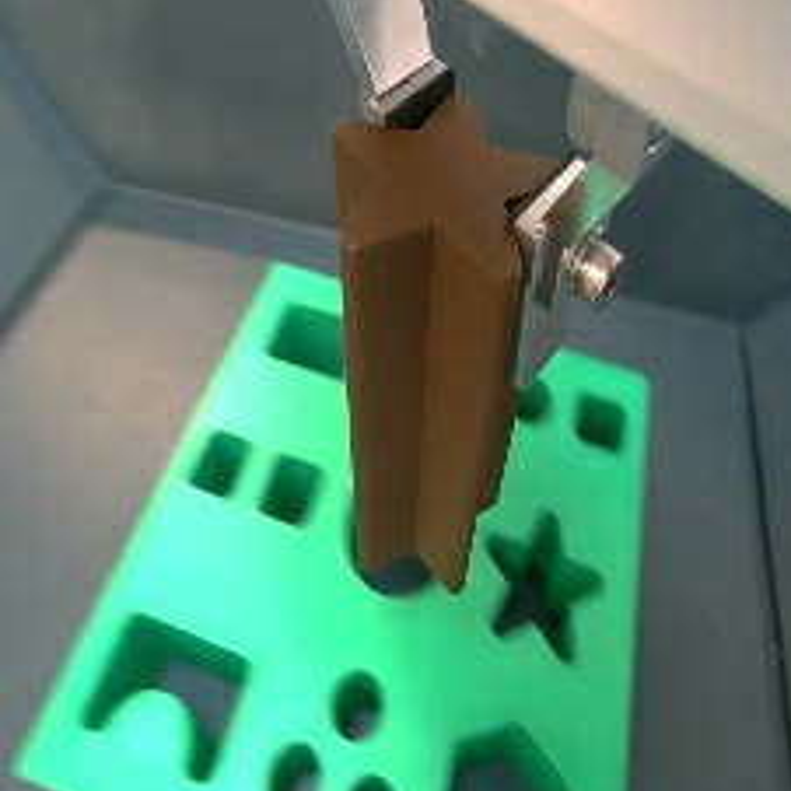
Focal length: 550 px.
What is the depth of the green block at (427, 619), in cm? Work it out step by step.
Actual size ≈ 22.7 cm
Edge pixels: (138, 530), (633, 683)
Apparent size = sqrt((633 - 138)^2 + (683 - 530)^2) = 518 px
Distance from the camera = focal length * actual size / apparent size = 550 * 22.7 / 518 = 24.1 cm
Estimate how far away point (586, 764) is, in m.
0.215
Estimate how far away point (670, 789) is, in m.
0.257
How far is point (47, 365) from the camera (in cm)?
35.4
